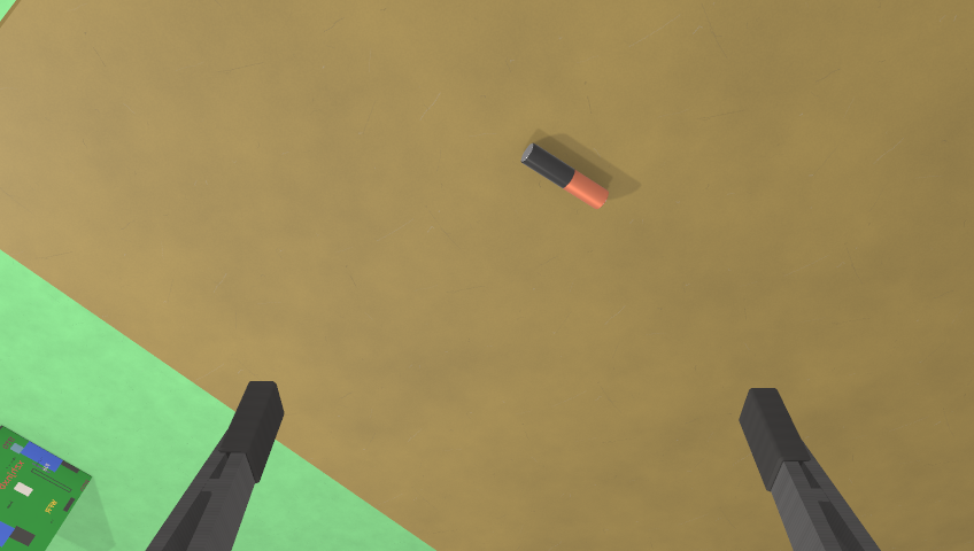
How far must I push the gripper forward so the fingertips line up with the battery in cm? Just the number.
16.8
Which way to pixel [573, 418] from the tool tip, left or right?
right
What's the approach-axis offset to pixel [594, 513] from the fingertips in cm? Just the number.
16.9
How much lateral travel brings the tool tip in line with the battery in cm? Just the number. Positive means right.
+2.7
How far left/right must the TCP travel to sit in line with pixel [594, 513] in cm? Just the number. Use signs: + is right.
+6.7
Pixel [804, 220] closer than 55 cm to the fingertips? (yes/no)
Yes.
